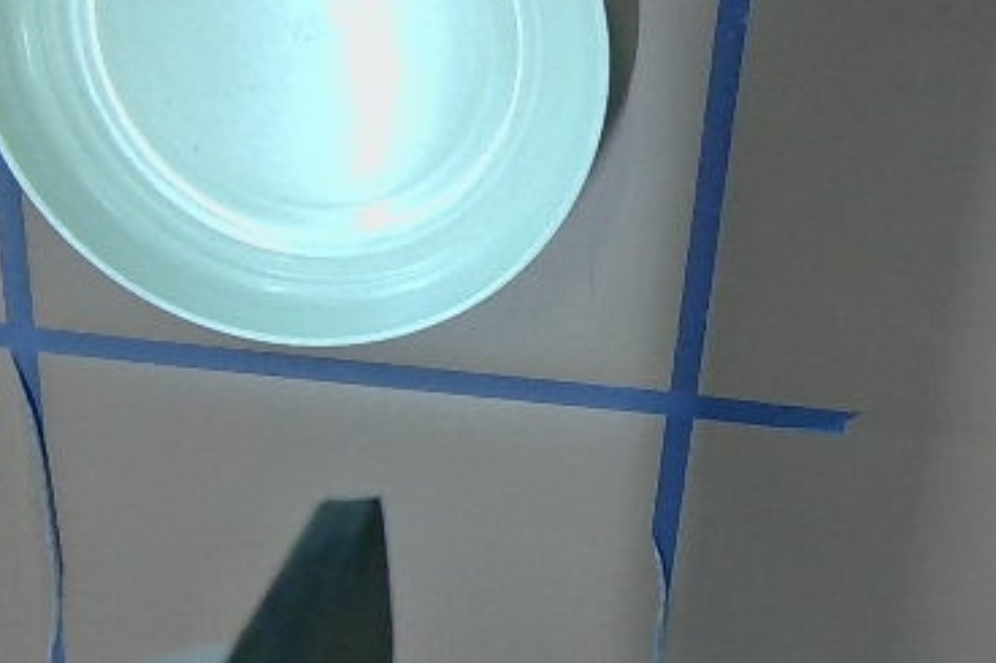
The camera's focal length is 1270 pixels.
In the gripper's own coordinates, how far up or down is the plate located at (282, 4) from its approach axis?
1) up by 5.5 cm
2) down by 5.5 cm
1
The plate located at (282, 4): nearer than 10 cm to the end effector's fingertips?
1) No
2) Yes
1
